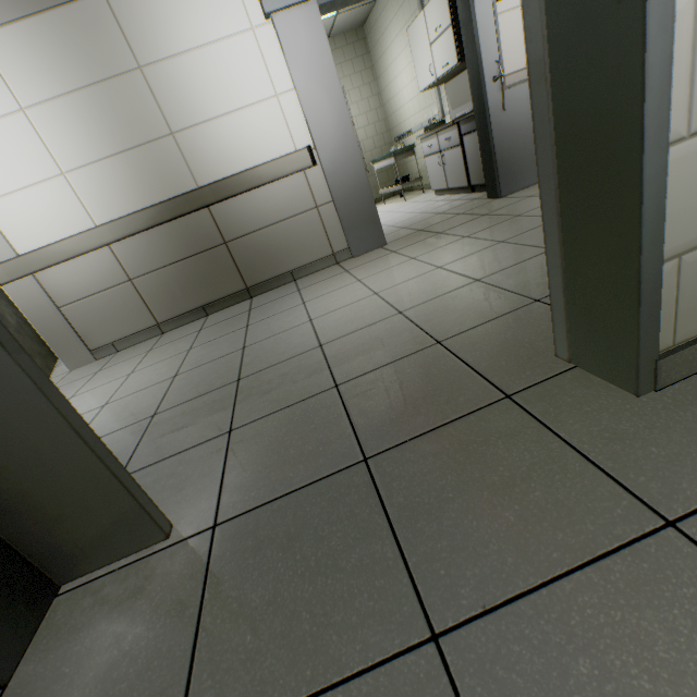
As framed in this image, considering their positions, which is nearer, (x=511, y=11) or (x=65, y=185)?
(x=65, y=185)

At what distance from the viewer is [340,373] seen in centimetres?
164

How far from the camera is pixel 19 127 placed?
2885mm

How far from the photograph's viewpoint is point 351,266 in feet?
11.5

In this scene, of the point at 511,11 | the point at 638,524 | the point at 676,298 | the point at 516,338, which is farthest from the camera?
the point at 511,11

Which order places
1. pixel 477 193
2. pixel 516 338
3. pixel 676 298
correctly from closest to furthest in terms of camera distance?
pixel 676 298, pixel 516 338, pixel 477 193

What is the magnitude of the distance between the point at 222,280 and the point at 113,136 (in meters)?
1.48

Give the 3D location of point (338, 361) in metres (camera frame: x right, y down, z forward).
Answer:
(-0.05, 0.06, 1.75)

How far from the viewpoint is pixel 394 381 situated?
1.42m

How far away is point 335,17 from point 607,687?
28.8ft

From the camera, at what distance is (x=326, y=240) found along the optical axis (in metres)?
3.73

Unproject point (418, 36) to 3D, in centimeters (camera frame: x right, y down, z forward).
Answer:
(97, -433, 484)

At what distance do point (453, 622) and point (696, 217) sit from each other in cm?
101

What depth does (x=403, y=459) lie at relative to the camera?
3.42ft

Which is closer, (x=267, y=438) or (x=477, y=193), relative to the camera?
(x=267, y=438)

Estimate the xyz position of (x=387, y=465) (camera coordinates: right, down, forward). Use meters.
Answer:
(0.12, 0.35, 1.04)

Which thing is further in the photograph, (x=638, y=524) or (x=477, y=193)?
(x=477, y=193)

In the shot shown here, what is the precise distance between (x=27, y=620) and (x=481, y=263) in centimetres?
256

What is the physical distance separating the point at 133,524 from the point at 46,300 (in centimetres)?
339

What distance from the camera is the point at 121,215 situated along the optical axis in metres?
3.26

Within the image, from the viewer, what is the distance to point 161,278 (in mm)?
3527

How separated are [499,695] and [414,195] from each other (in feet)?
25.2

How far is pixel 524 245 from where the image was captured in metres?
2.31
